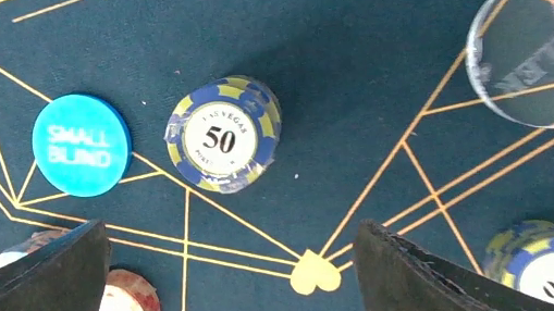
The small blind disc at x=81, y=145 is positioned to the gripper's left.
